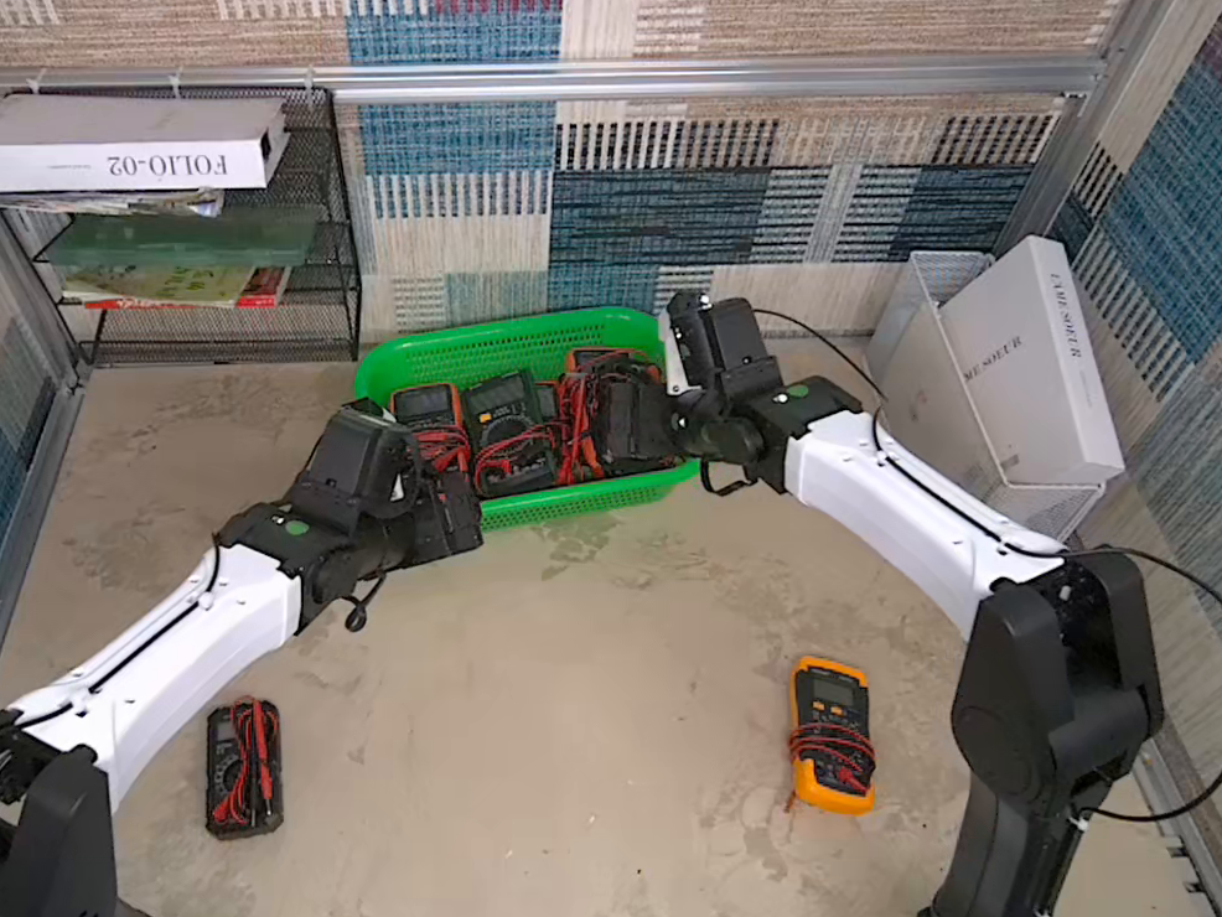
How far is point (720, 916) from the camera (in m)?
0.81
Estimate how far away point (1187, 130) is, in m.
0.88
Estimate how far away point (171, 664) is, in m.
0.51
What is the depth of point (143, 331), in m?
1.22
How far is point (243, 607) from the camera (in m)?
0.56
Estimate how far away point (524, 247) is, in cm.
115.6
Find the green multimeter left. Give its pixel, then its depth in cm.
(512, 455), 99.9 cm
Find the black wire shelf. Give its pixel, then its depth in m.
(269, 272), 1.066 m
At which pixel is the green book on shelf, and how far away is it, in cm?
(146, 237), 101.0 cm
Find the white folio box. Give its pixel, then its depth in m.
(124, 143), 0.822 m
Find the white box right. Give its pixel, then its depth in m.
(1023, 332), 0.955 m
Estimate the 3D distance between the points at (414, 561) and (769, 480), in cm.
29.1
